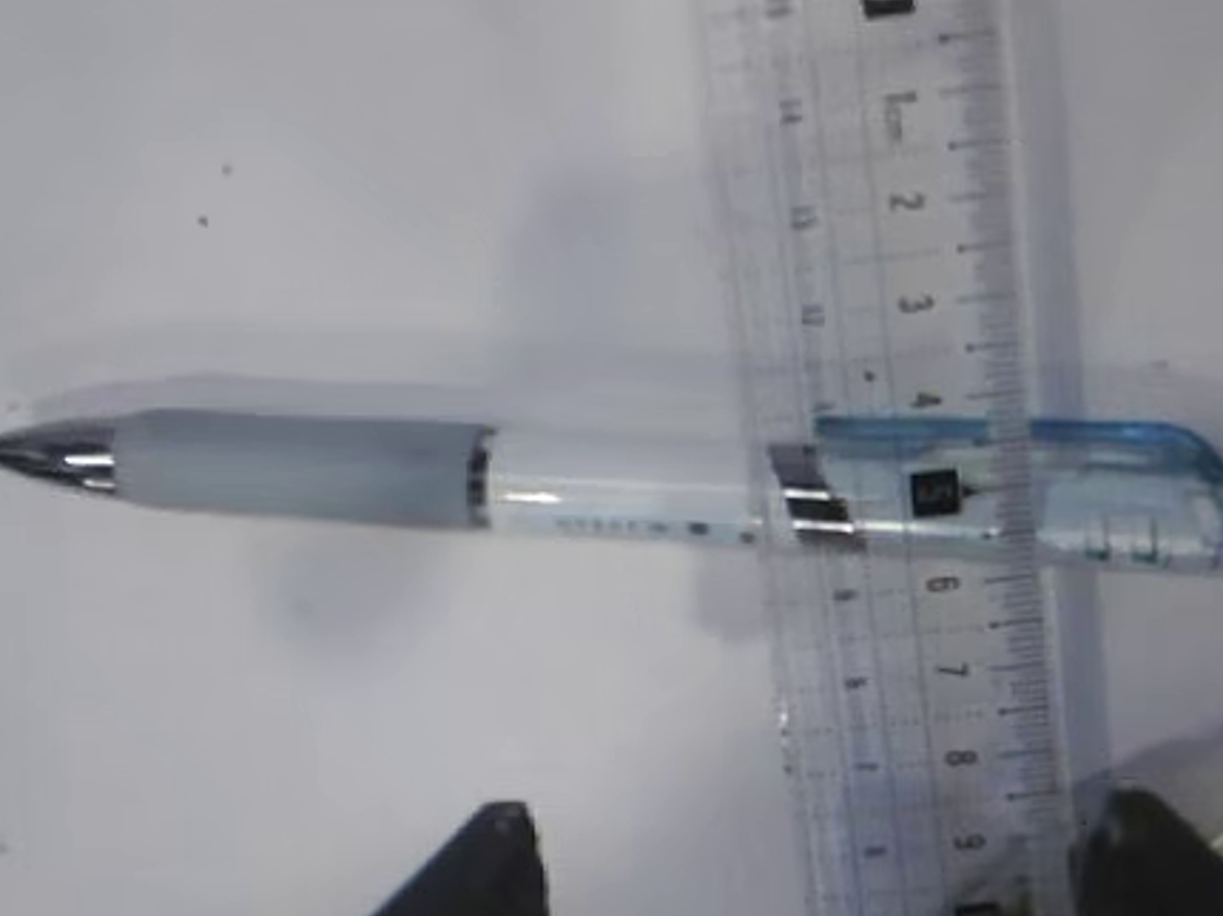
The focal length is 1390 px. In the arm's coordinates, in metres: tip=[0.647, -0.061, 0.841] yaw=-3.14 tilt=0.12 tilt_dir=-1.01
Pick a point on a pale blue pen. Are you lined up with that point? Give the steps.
Pale blue pen: at (1133, 496)
Going straight down, the gripper lands at: (821, 648)
Gap right in the image ≈ 0.034 m
Gap up in the image ≈ 0.020 m
Image right, in the arm's axes = (cos(yaw), sin(yaw)) = (cos(-3.14), sin(-3.14)) = (-1.000, -0.002)
Image up, in the arm's axes = (-sin(yaw), cos(yaw)) = (0.002, -1.000)
Move = gap right * image right + gap up * image up = 0.034 * (-1.000, -0.002) + 0.020 * (0.002, -1.000) = (-0.034, -0.020) m
Goal = tip + move = (0.647, -0.061) + (-0.034, -0.020) = (0.613, -0.081) m
Distance to move = sqrt((-0.034)^2 + (-0.020)^2) = 0.039 m
Lined up (within 0.02 m)? 0.039 >= 0.02, so no
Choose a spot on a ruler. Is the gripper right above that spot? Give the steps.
Ruler: at (860, 115)
Going straight down, the gripper lands at: (821, 648)
Gap right in the image ≈ 0.004 m
Gap up in the image ≈ 0.059 m
Image right, in the arm's axes = (cos(yaw), sin(yaw)) = (cos(-3.14), sin(-3.14)) = (-1.000, -0.002)
Image up, in the arm's axes = (-sin(yaw), cos(yaw)) = (0.002, -1.000)
Move = gap right * image right + gap up * image up = 0.004 * (-1.000, -0.002) + 0.059 * (0.002, -1.000) = (-0.004, -0.059) m
Goal = tip + move = (0.647, -0.061) + (-0.004, -0.059) = (0.643, -0.120) m
Distance to move = sqrt((-0.004)^2 + (-0.059)^2) = 0.059 m
Lined up (within 0.02 m)? 0.059 >= 0.02, so no
